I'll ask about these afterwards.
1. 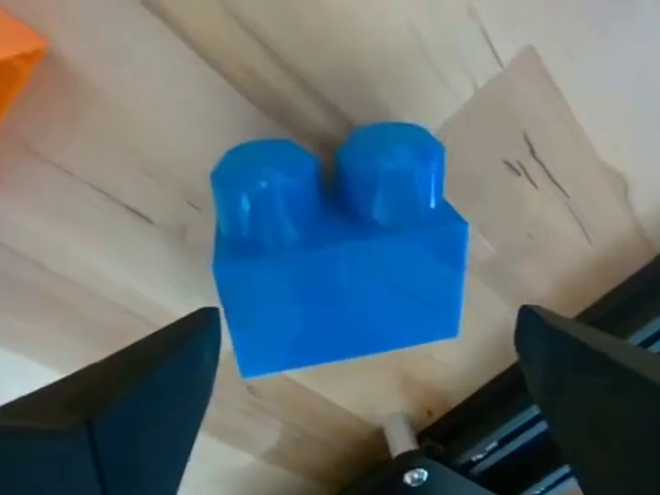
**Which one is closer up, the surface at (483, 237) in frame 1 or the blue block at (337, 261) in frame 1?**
The blue block at (337, 261) in frame 1

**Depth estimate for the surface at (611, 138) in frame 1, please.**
5.6 inches

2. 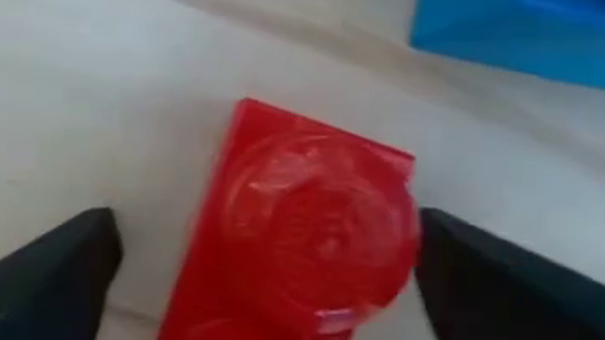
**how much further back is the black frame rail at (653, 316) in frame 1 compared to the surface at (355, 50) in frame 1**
2.3 inches

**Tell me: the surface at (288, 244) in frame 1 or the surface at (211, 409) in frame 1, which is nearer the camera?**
The surface at (288, 244) in frame 1

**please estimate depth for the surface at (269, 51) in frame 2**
3.9 inches

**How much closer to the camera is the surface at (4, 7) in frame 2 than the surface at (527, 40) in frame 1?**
1.3 inches

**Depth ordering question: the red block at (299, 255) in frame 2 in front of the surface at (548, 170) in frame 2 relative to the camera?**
Yes

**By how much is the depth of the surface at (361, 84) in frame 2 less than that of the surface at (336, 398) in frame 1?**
3.1 inches

